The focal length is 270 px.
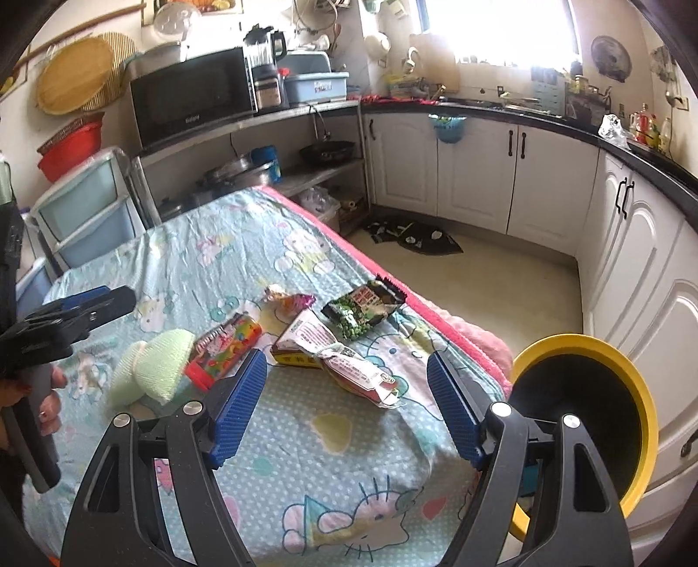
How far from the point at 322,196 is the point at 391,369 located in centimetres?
116.2

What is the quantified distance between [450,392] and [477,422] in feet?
0.064

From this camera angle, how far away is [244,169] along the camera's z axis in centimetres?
100.4

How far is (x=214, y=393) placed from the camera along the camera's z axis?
0.273 feet

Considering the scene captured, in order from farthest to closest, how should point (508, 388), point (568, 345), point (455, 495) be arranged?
point (568, 345) > point (508, 388) > point (455, 495)

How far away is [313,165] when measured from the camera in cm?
134.8

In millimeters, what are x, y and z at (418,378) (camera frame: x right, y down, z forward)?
(61, 79, 214)

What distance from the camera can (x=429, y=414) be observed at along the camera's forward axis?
18.7cm

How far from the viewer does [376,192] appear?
1.593 meters

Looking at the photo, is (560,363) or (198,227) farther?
(198,227)

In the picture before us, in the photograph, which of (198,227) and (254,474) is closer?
(254,474)

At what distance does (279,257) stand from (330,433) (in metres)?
0.264

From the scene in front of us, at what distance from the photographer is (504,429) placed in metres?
0.060

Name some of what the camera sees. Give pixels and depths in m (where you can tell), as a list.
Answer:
- wrappers (332,345): 0.230 m
- yellow bin (611,393)
- green pea packet (362,308): 0.277 m

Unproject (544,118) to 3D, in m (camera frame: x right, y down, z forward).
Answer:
(0.925, -0.789, 0.806)

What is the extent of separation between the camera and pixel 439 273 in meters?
1.215

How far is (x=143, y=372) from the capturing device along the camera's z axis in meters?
0.190

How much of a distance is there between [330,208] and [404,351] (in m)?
1.151
